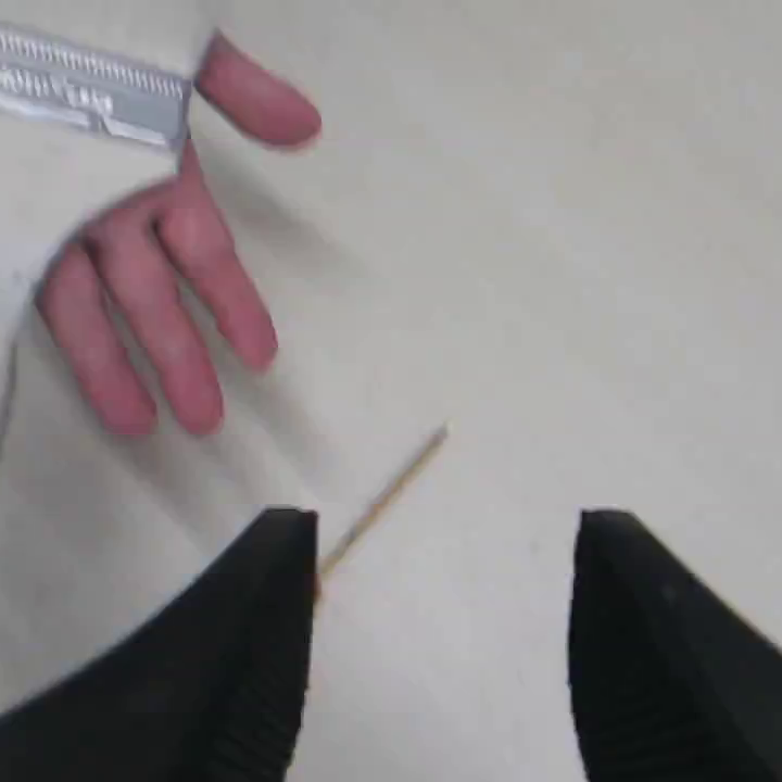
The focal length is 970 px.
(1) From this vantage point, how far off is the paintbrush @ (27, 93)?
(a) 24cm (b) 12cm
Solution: a
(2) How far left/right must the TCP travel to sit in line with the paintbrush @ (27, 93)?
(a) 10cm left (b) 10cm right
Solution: a
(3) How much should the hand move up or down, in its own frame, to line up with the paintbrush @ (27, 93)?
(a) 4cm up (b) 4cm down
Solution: a
